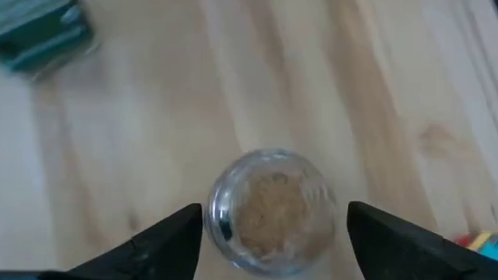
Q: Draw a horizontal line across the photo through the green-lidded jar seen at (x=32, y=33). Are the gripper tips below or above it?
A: below
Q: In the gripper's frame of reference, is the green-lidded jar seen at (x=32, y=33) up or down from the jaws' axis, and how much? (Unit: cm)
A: up: 6.5 centimetres
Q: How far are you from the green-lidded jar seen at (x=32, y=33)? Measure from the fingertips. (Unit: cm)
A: 11.5 centimetres
